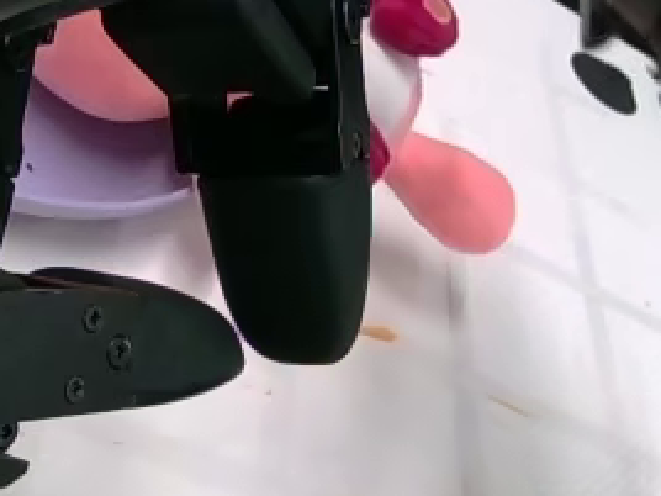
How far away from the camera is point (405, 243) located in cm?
46.3

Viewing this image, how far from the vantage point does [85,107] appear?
0.345 m

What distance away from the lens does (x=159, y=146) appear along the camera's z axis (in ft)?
1.209

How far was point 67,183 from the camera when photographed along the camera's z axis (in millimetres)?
335

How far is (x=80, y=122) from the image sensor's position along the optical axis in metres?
0.354

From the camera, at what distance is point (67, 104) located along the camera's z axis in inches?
13.84

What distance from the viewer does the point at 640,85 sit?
721 mm
